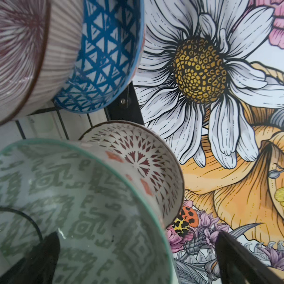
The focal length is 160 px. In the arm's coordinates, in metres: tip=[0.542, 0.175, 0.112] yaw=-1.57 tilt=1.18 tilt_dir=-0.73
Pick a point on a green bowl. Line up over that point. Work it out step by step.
Green bowl: at (75, 201)
Spot straight below the gripper: (58, 230)
Error right in the image: about 0.005 m
Error up in the image: about 0.021 m
Image right, in the arm's axes = (cos(yaw), sin(yaw)) = (cos(-1.57), sin(-1.57)) = (0.001, -1.000)
Image up, in the arm's axes = (-sin(yaw), cos(yaw)) = (1.000, 0.001)
Move = error right * image right + error up * image up = 0.005 * (0.001, -1.000) + 0.021 * (1.000, 0.001) = (0.021, -0.005) m
Target = tip + move = (0.542, 0.175) + (0.021, -0.005) = (0.563, 0.170) m
Distance to move = sqrt(0.021^2 + (-0.005)^2) = 0.022 m
Lined up to begin with (within 0.02 m)? 0.022 >= 0.02, so no
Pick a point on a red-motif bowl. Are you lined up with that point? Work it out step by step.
Red-motif bowl: at (137, 157)
Spot straight below the gripper: (58, 230)
Error right in the image: about 0.064 m
Error up in the image: about 0.066 m
Image right, in the arm's axes = (cos(yaw), sin(yaw)) = (cos(-1.57), sin(-1.57)) = (0.001, -1.000)
Image up, in the arm's axes = (-sin(yaw), cos(yaw)) = (1.000, 0.001)
Move = error right * image right + error up * image up = 0.064 * (0.001, -1.000) + 0.066 * (1.000, 0.001) = (0.066, -0.064) m
Target = tip + move = (0.542, 0.175) + (0.066, -0.064) = (0.608, 0.111) m
Distance to move = sqrt(0.066^2 + (-0.064)^2) = 0.092 m
Lined up (within 0.02 m)? 0.092 >= 0.02, so no
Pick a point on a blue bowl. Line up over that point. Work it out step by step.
Blue bowl: at (107, 56)
Spot straight below the gripper: (58, 230)
Error right in the image: about 0.004 m
Error up in the image: about 0.151 m
Image right, in the arm's axes = (cos(yaw), sin(yaw)) = (cos(-1.57), sin(-1.57)) = (0.001, -1.000)
Image up, in the arm's axes = (-sin(yaw), cos(yaw)) = (1.000, 0.001)
Move = error right * image right + error up * image up = 0.004 * (0.001, -1.000) + 0.151 * (1.000, 0.001) = (0.151, -0.004) m
Target = tip + move = (0.542, 0.175) + (0.151, -0.004) = (0.693, 0.171) m
Distance to move = sqrt(0.151^2 + (-0.004)^2) = 0.151 m
Lined up to begin with (within 0.02 m)? 0.151 >= 0.02, so no
